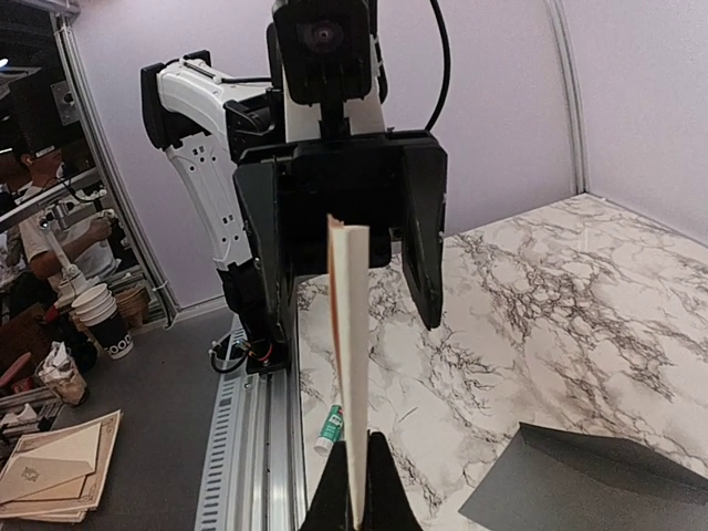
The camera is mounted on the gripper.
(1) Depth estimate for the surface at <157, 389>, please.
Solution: 559 mm.
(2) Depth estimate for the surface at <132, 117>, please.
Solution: 645 mm.
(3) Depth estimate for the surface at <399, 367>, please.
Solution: 468 mm.
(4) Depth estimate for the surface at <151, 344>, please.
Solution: 703 mm.
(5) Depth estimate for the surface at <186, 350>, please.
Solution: 651 mm.
